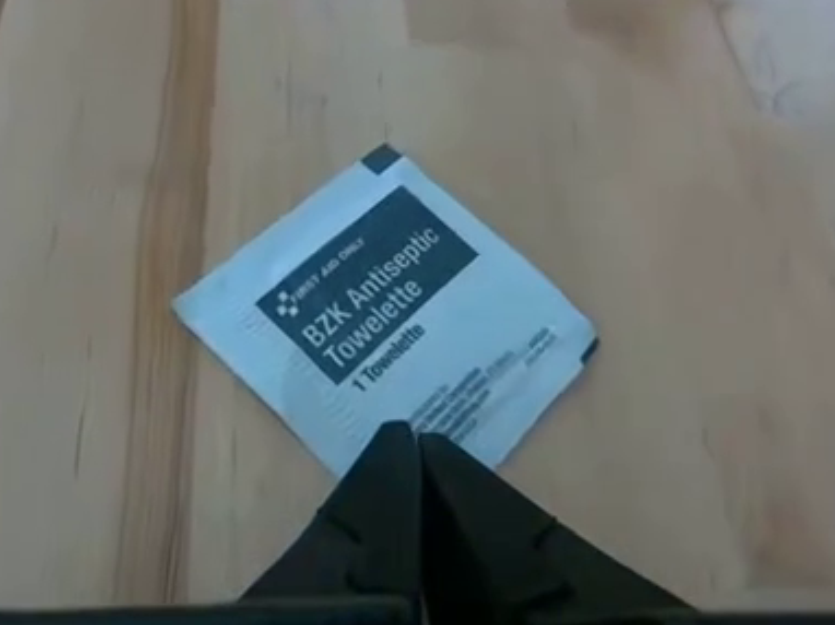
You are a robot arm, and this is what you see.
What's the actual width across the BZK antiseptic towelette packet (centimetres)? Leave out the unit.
5.5
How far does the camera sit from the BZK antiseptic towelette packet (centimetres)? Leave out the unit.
11.6
